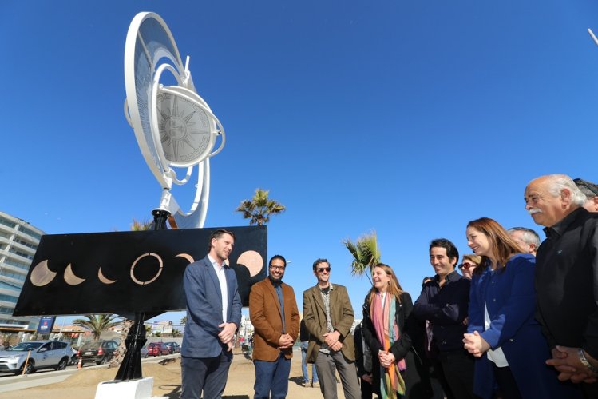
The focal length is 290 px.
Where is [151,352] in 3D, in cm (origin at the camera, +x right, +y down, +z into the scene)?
(-1496, 1544, 2966)

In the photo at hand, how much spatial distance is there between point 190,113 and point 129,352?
6245 millimetres

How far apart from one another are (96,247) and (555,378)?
584 centimetres

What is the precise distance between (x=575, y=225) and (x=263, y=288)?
2.92m

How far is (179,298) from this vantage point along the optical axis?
4500 mm

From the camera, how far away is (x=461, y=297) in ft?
9.25

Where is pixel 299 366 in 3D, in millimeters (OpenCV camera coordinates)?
(0, 8418, 14773)

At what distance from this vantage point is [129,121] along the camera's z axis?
679cm

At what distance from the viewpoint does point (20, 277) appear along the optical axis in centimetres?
7081

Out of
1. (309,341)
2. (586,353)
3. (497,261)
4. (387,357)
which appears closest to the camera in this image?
(586,353)

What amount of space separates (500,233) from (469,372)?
121 cm

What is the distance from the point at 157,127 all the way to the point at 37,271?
3235 mm

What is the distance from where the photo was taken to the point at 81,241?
493 centimetres

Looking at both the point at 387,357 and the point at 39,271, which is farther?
the point at 39,271

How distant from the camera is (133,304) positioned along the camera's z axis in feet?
14.8

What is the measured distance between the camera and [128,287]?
15.1 feet

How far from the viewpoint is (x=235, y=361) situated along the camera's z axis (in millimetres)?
19266

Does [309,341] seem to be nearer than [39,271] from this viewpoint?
Yes

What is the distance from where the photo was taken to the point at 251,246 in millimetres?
4789

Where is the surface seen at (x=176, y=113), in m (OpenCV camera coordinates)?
(-3.38, -2.37, 8.11)

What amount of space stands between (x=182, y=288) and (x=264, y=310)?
1.80 metres

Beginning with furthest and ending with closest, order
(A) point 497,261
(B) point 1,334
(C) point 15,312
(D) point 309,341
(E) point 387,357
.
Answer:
(B) point 1,334, (C) point 15,312, (D) point 309,341, (E) point 387,357, (A) point 497,261

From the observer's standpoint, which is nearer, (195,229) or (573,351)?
(573,351)
